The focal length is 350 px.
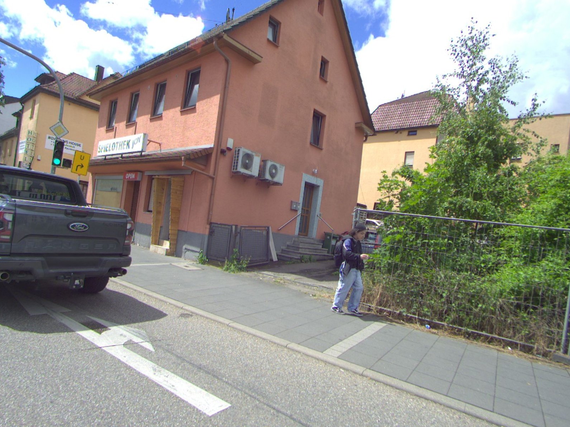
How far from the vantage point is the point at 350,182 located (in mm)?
16511

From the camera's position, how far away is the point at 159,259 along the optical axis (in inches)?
396

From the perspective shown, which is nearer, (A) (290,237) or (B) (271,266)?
(B) (271,266)

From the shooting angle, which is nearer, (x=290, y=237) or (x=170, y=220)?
(x=170, y=220)

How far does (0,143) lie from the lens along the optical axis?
33.1 m

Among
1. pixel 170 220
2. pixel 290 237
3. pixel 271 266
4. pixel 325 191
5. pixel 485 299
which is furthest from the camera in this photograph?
pixel 325 191

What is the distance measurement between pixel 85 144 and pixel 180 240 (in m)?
21.0

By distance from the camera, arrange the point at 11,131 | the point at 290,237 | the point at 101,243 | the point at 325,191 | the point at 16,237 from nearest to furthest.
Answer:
the point at 16,237 < the point at 101,243 < the point at 290,237 < the point at 325,191 < the point at 11,131

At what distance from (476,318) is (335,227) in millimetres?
9643

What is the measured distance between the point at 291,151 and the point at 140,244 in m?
9.21

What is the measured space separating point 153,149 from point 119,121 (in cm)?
379

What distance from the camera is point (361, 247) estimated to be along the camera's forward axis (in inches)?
265

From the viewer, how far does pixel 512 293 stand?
6051mm

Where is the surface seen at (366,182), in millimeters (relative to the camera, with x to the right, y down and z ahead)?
(7966, -2935, 35326)

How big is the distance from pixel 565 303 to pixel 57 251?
715cm

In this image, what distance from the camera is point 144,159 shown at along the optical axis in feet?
37.6

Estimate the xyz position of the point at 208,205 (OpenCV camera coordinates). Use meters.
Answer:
(-2.31, -0.24, 10.52)

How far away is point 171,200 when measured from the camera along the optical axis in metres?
11.1

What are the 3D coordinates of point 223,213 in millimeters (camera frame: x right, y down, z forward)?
(-1944, -5, 10987)

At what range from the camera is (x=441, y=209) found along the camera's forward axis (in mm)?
7824

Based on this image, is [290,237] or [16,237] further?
[290,237]

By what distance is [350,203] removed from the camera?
16610 mm

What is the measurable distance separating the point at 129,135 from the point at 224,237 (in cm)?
699
